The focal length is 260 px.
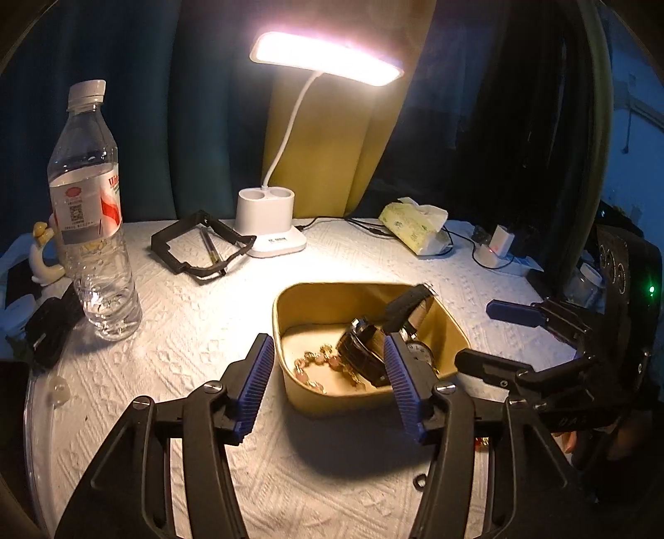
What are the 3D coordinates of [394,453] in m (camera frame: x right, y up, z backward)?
(0.052, -0.142, -0.157)

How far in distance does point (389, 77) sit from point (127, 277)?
0.33 metres

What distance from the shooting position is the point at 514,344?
281mm

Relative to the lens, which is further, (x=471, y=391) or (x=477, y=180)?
(x=477, y=180)

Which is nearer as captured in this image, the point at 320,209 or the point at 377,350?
the point at 377,350

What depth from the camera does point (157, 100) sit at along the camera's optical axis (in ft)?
0.81

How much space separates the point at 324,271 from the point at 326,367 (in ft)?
0.53

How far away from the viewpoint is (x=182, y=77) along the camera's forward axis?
0.805 ft

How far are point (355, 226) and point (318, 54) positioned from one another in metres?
0.36

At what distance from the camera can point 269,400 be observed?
181 millimetres

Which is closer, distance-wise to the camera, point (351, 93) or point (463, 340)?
point (463, 340)

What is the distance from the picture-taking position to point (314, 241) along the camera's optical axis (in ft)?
1.38

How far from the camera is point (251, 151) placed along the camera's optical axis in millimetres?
390

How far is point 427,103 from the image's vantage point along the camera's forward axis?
54.1 centimetres

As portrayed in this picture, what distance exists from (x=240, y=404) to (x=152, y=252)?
0.33 meters

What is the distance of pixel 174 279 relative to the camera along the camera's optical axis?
268mm

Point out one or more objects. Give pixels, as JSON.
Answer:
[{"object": "pink bead bracelet", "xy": [309, 368]}]

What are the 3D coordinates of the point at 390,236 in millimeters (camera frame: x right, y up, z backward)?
(121, 67, -491)
